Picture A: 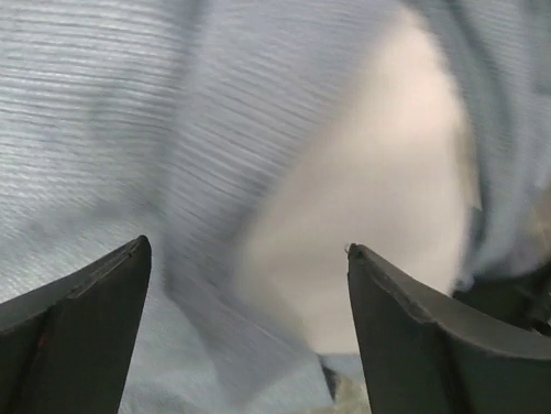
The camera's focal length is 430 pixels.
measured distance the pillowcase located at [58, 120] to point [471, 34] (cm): 16.6
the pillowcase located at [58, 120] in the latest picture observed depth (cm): 13.9
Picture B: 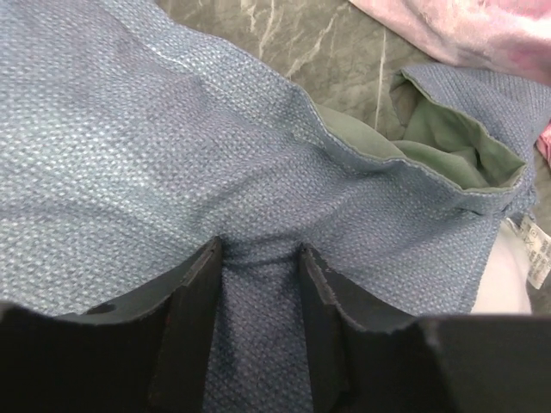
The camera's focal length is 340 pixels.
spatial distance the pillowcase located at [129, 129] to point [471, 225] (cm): 15.7
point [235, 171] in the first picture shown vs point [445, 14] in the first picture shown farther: point [445, 14] in the first picture shown
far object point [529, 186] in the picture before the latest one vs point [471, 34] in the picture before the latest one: point [529, 186] in the picture before the latest one
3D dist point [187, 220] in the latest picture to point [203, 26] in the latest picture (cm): 21.1
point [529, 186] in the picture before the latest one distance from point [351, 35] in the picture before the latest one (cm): 16.0
